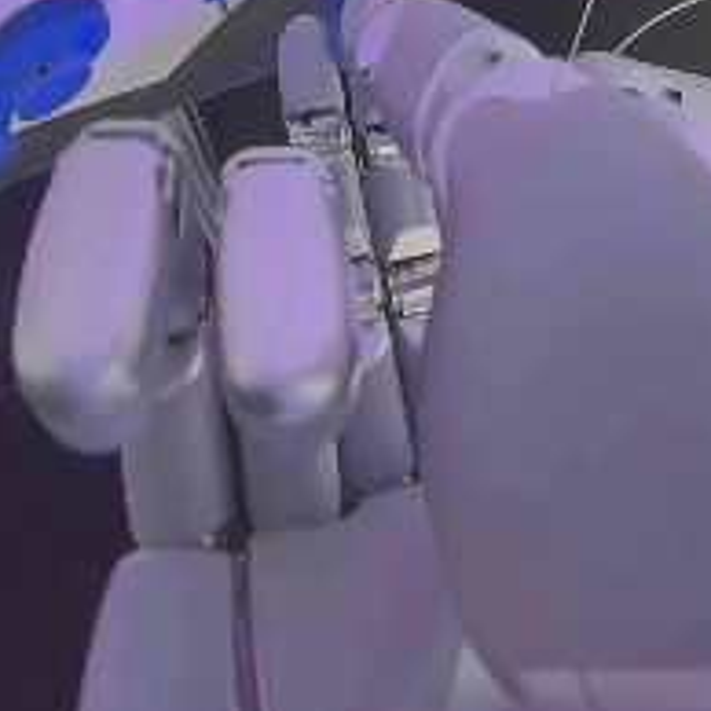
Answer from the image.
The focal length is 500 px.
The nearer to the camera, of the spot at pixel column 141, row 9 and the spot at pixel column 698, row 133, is the spot at pixel column 141, row 9.
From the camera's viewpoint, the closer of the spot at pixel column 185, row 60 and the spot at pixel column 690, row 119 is the spot at pixel column 690, row 119.
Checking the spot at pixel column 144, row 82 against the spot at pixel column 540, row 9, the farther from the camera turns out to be the spot at pixel column 540, row 9.
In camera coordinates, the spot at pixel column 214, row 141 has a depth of 112.5 cm.
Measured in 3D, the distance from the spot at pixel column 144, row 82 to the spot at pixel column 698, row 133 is 39.4 cm.
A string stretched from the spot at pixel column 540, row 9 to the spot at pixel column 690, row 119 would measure 39.3 cm.
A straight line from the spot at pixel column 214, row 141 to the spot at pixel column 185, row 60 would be 83.9 cm long.
